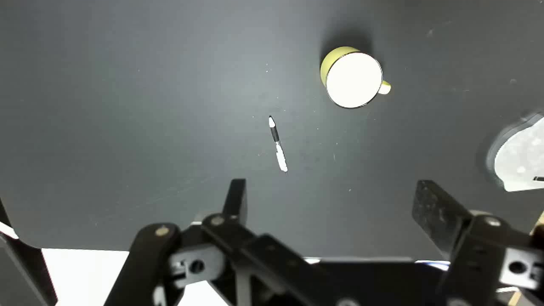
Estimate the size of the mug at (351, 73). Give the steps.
Actual size ≈ 11.1 cm
Opposite edges: (338, 47), (366, 103)
Size in the image = √((366 - 338)² + (103 - 47)²) = 63 px
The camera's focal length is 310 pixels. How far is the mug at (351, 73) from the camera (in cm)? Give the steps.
Distance from the camera = focal length × actual size / size in the image = 310 × 11.1 / 63 = 54.6 cm
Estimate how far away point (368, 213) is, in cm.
76.9
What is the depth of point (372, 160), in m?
0.70
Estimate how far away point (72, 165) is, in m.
0.67
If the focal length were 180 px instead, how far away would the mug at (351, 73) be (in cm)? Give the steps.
Distance from the camera = focal length × actual size / size in the image = 180 × 11.1 / 63 = 31.7 cm
